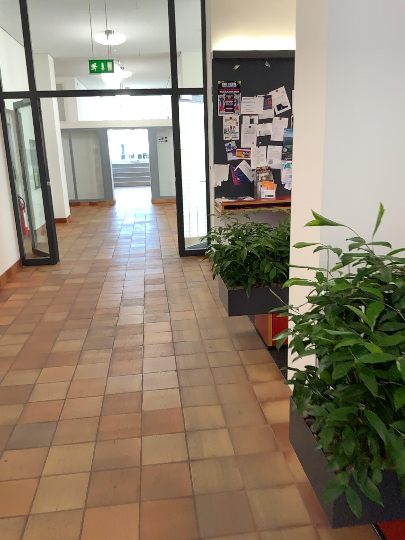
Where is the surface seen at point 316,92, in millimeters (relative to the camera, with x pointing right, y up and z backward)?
(588, 876, -2311)

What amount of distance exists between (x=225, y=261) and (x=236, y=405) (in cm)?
109

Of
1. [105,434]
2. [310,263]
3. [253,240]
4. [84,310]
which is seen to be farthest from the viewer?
[84,310]

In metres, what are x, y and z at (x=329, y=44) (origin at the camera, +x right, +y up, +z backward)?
(0.61, 1.05, -2.16)

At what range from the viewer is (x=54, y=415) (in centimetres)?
280

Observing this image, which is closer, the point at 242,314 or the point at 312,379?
the point at 312,379

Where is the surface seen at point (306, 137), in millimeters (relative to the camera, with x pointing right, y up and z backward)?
(556, 678, -2410)

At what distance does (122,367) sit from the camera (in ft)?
11.1

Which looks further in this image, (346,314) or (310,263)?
(310,263)

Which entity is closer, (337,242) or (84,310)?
(337,242)

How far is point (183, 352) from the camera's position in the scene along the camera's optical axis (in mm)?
3613

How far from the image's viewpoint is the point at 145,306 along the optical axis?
4668mm

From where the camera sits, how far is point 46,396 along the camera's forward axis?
3.02 metres

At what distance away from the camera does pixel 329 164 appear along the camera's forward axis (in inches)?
88.7

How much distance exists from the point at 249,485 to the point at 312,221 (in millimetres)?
1347

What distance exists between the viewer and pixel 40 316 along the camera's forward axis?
445 centimetres

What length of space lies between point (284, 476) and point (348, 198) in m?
1.43

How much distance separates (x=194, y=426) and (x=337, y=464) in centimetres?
129

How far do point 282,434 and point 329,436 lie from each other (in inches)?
44.0

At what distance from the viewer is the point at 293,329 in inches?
71.7

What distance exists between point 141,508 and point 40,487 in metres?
0.54

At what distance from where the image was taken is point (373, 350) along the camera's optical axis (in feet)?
4.44

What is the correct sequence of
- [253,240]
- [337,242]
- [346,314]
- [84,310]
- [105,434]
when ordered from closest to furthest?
[346,314] < [337,242] < [105,434] < [253,240] < [84,310]
